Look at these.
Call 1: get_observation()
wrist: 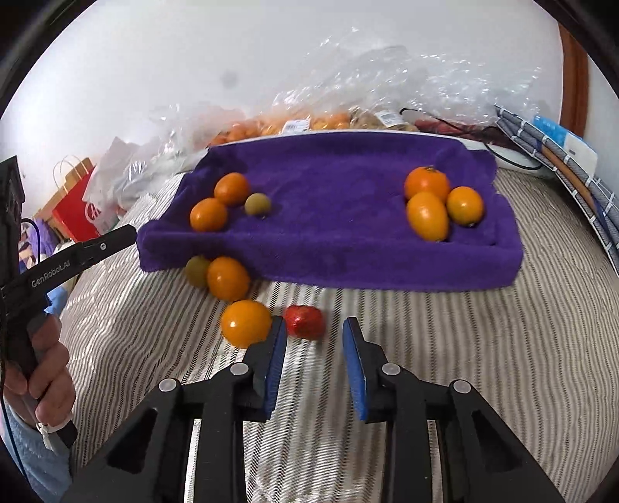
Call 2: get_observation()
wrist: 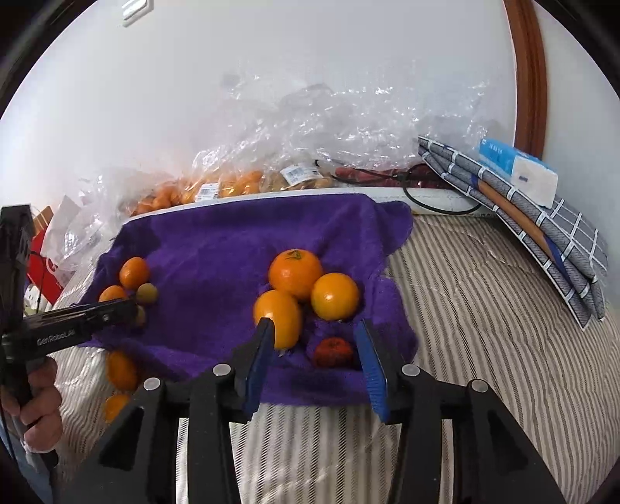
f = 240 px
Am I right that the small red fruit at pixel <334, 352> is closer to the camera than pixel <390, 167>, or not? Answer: yes
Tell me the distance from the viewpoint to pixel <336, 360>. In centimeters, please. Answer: 13.8 cm
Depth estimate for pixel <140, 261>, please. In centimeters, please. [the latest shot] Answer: 22.9 cm
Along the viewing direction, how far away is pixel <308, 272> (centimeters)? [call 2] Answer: 17.7 cm
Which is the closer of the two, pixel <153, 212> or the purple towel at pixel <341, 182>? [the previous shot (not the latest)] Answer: the purple towel at pixel <341, 182>
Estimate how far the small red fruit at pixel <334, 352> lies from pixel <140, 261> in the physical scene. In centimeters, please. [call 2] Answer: 24.4 cm
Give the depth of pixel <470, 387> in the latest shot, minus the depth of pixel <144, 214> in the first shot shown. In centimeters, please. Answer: -25.9 cm
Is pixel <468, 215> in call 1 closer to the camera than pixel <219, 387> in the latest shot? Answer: no
